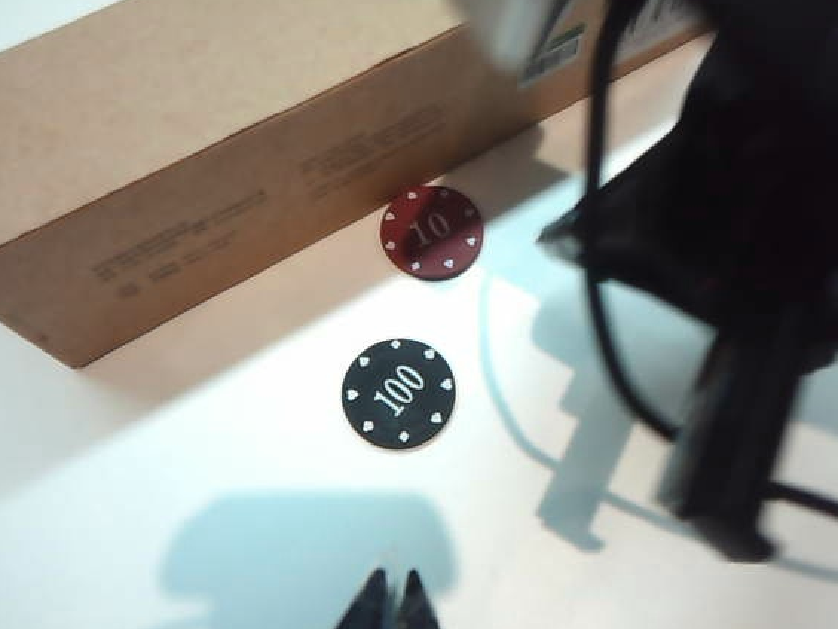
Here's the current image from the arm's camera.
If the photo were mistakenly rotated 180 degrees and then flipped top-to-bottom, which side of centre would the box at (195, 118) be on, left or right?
right
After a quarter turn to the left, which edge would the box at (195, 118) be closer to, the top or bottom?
bottom
